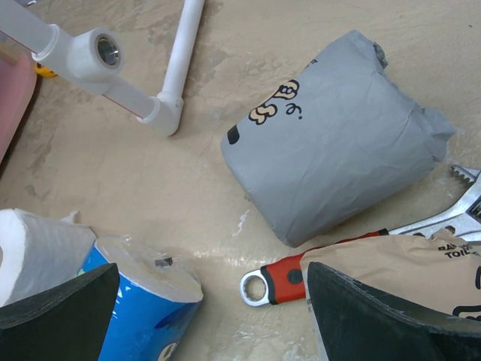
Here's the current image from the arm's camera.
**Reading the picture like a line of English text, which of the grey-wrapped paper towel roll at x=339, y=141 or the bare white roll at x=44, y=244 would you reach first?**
the bare white roll

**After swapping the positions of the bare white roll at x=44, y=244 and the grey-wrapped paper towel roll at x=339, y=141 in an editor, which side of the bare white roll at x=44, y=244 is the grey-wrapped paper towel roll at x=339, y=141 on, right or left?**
left

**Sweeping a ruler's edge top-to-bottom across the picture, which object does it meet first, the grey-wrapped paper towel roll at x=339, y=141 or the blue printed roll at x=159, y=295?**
the grey-wrapped paper towel roll

